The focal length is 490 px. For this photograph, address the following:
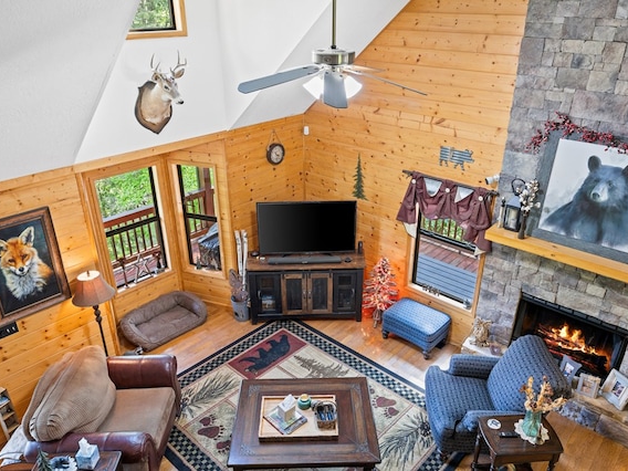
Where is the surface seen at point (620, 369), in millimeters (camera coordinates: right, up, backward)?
(3028, -1326, -4810)

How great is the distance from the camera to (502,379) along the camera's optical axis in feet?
15.0

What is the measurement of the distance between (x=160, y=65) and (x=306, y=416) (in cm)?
346

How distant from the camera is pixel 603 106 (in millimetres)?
4230

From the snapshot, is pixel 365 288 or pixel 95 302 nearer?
pixel 95 302

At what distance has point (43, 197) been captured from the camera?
15.6 feet

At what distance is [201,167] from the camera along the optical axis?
21.5 ft

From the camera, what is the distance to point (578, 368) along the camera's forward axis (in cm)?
498

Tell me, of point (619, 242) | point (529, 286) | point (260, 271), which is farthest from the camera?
point (260, 271)

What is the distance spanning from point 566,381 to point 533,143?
221cm

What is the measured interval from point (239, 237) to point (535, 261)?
3604mm

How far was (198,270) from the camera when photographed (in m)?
7.10

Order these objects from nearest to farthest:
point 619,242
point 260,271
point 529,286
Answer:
point 619,242
point 529,286
point 260,271

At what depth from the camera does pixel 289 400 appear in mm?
4389

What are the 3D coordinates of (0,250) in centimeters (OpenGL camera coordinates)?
(-289, -14, -456)

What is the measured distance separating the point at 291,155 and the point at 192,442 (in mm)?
3932

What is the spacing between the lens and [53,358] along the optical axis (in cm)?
524

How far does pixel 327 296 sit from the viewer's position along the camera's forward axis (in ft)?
21.6

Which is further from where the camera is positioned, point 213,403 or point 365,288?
point 365,288

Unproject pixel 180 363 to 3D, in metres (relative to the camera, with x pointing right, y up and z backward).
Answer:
(-1.61, -1.55, -5.96)

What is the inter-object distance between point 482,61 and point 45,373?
5.19 metres

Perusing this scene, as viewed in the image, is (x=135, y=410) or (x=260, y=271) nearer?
(x=135, y=410)

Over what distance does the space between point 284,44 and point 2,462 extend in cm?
467
